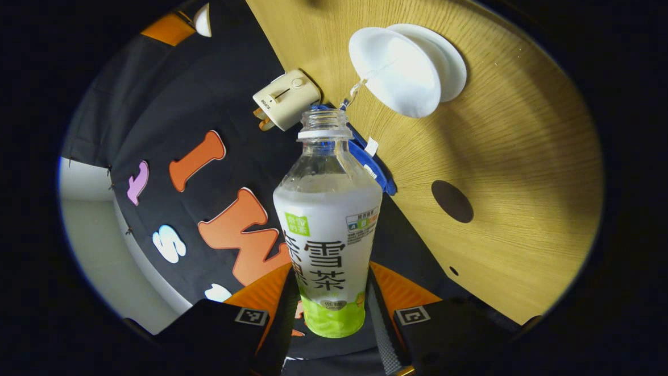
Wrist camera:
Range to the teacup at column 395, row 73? Somewhere near 10.2 cm.
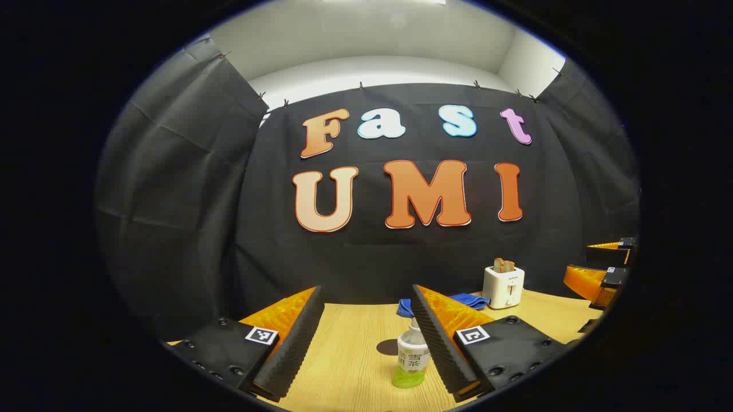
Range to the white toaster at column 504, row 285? Somewhere near 42.0 cm.
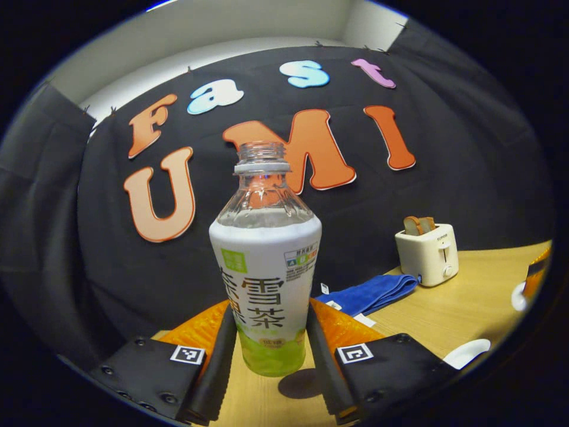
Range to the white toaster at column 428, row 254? Somewhere near 34.4 cm.
